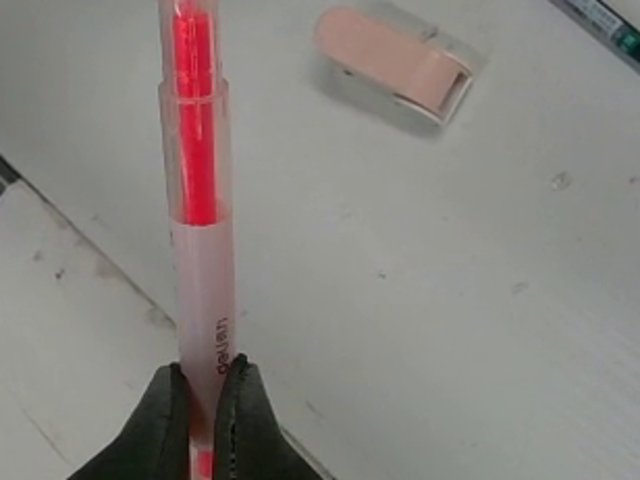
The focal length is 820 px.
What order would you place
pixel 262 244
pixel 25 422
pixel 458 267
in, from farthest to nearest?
pixel 25 422, pixel 262 244, pixel 458 267

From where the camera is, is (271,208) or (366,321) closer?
(366,321)

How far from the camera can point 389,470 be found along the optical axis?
35.4 centimetres

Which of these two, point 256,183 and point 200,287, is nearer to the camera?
point 200,287

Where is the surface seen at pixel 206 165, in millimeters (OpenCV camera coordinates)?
(-15, -10, 111)

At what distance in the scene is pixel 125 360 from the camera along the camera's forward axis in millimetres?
415

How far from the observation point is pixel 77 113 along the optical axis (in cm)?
45.3

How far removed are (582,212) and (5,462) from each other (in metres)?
0.33

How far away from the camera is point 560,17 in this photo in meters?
0.35

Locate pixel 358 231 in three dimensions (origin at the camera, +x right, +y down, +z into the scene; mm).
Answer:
(17, -3, 376)

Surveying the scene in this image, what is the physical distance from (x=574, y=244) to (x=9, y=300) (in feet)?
0.99

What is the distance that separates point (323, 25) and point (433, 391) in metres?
0.16

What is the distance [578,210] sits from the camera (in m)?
0.34

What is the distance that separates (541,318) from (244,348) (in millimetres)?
137

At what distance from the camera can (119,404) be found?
0.41 meters

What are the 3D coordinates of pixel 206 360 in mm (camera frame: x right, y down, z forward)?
(-18, 19, 129)

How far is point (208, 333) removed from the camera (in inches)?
5.01

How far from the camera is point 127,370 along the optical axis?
0.41 m

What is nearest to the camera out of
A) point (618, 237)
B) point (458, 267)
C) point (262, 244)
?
point (618, 237)

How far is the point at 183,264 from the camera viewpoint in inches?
4.74

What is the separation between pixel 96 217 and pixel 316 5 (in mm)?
160

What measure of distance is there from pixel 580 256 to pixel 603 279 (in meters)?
0.01
